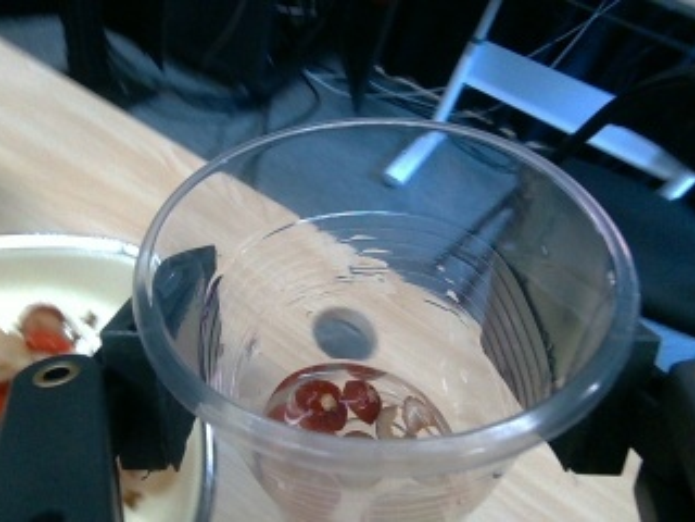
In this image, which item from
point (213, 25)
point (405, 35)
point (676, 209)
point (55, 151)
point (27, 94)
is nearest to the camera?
point (55, 151)

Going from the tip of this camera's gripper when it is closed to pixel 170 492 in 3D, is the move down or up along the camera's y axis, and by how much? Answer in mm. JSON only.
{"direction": "down", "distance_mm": 66}

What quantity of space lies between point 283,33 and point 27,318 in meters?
1.658

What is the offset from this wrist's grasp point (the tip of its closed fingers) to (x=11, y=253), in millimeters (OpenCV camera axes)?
(-131, -12, 61)

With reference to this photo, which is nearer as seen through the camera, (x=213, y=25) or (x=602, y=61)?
(x=213, y=25)

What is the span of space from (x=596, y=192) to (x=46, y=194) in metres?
0.949

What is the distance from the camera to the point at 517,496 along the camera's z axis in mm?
306

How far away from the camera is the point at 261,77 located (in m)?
1.577

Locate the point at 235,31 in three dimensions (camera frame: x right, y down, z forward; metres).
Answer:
(-0.327, -0.668, 1.345)

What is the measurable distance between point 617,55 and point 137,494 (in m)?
1.897

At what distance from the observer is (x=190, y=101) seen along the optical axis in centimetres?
157.2

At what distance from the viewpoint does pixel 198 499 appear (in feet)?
0.450

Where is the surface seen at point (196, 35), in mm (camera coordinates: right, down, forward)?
(-446, -664, 1350)

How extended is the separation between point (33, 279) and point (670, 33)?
6.107ft

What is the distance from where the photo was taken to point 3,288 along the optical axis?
17.7 centimetres

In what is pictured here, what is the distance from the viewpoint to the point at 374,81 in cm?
200.3

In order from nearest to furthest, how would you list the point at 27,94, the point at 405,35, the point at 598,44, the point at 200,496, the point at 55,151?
the point at 200,496 < the point at 55,151 < the point at 27,94 < the point at 598,44 < the point at 405,35

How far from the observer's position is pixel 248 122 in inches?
62.53

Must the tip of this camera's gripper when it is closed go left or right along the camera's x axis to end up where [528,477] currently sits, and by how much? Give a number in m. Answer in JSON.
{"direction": "right", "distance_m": 0.119}

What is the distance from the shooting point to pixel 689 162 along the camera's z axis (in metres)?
0.648

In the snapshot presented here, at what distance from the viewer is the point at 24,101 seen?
1.388ft

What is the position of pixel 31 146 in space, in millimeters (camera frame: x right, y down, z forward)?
(-277, -100, 388)

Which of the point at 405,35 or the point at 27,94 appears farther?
the point at 405,35

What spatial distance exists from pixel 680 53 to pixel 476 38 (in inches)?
24.11

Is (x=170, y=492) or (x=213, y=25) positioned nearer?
(x=170, y=492)

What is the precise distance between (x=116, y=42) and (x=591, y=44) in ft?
5.061

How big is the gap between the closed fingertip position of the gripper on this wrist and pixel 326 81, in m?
1.974
